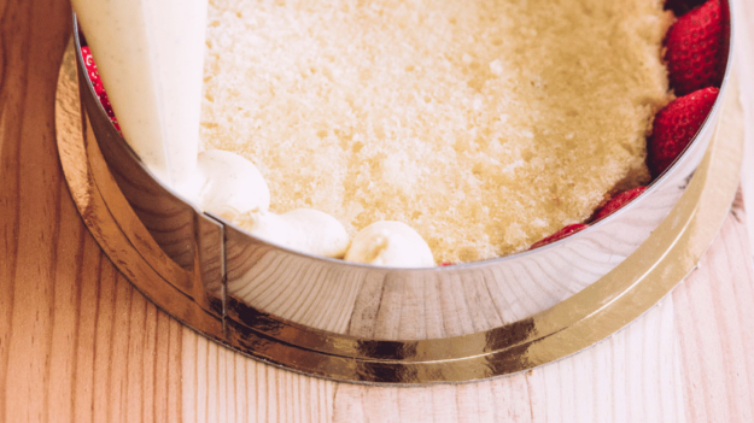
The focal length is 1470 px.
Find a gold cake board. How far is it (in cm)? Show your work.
Position in the image: (533, 353)
Endpoints: (94, 238), (693, 266)
Apparent size = √((693 - 94)² + (266 - 238)²) = 600 px
True size ≈ 16.7 cm
Distance = focal length · true size / apparent size = 1470 · 16.7 / 600 = 40.9 cm
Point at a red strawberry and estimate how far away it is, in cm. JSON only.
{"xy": [696, 47], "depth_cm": 42.2}
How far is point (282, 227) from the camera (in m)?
0.384
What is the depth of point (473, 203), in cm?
40.8
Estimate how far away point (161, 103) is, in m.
0.359
